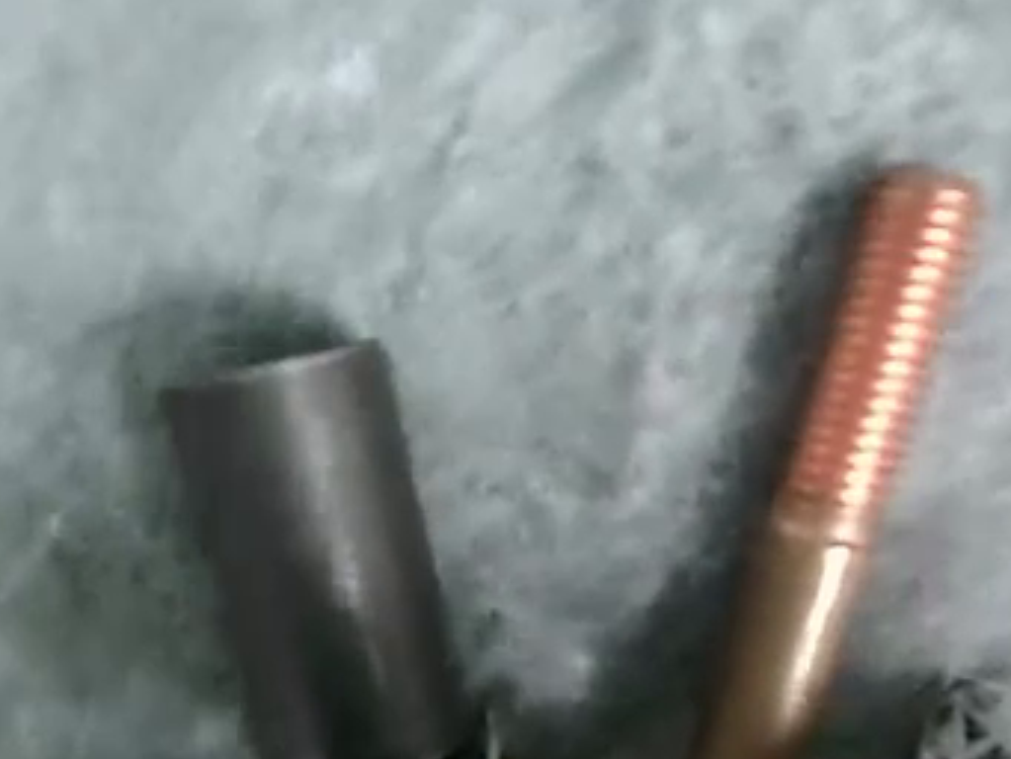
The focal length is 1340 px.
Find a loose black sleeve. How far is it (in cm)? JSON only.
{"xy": [318, 564], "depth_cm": 10.5}
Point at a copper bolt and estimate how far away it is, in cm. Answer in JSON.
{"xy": [807, 594], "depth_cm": 11.1}
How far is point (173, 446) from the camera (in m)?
0.109
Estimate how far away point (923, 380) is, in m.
0.110
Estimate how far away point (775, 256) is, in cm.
10.9
